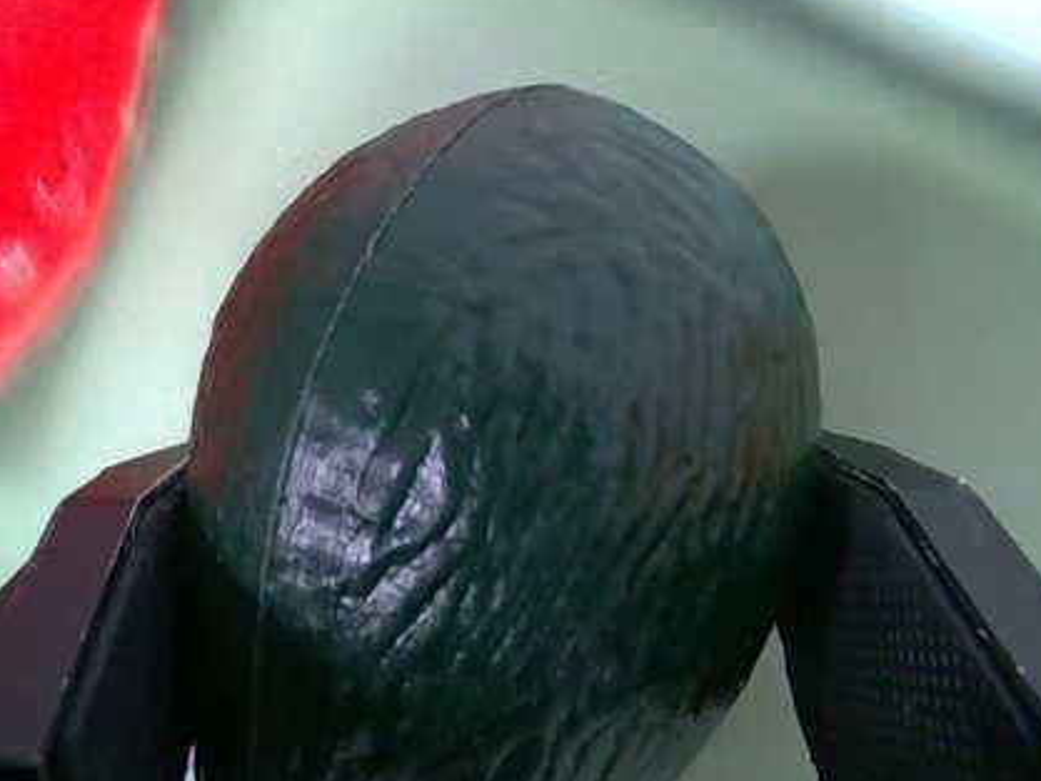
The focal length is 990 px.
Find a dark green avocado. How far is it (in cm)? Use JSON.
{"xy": [505, 430], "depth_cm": 6.5}
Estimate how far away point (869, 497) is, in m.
0.077
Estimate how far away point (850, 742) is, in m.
0.080
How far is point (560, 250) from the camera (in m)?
0.071
